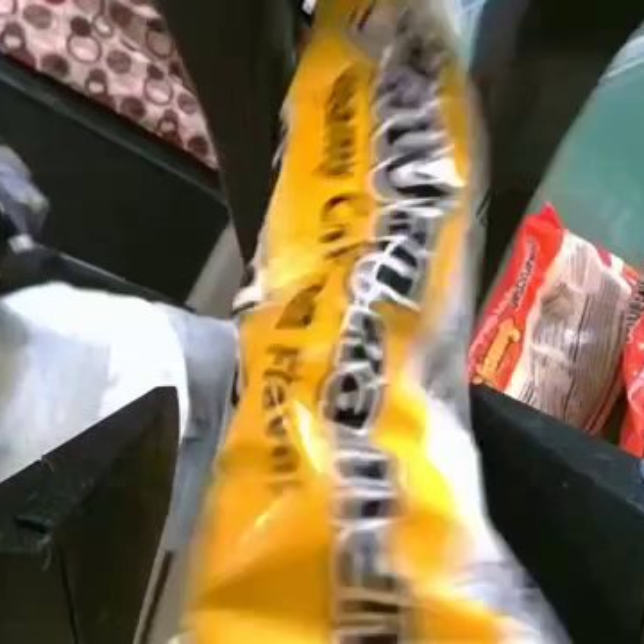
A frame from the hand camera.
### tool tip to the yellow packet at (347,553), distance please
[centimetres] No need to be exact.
4

